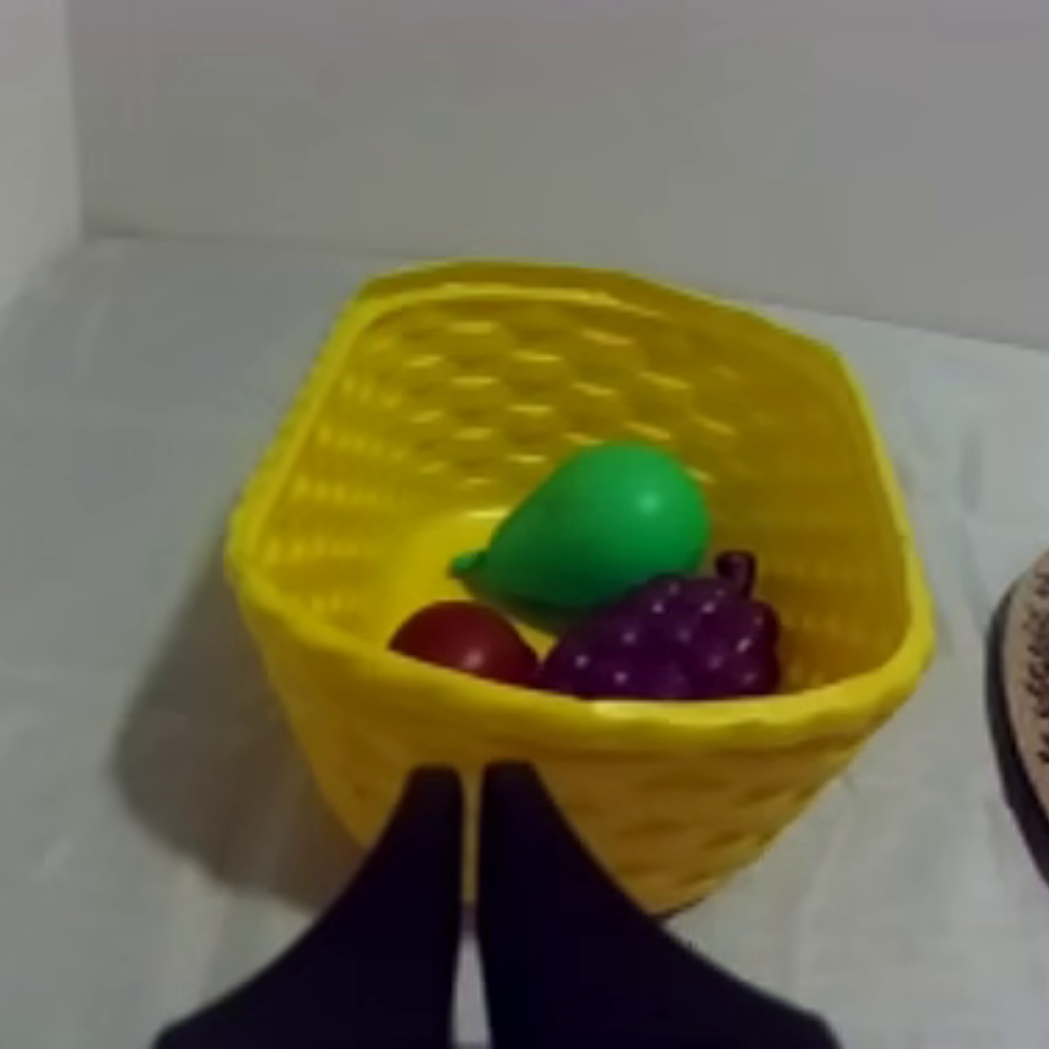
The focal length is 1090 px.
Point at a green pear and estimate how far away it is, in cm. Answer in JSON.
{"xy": [606, 528], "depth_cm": 37.6}
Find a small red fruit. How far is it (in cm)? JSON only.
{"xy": [456, 634], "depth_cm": 32.8}
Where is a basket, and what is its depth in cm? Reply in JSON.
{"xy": [495, 366], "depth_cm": 42.2}
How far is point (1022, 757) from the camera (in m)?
0.342
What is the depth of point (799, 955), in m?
0.295
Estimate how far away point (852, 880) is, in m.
0.315
